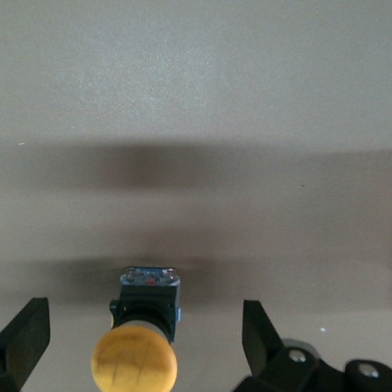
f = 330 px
- State the lateral offset of the yellow button at [135, 365] with respect to the gripper tips.
- Left: 0.4 centimetres
- How big a vertical shift, in the gripper's own frame, aims the gripper at the yellow button at [135, 365]?
- Down: 1.3 centimetres
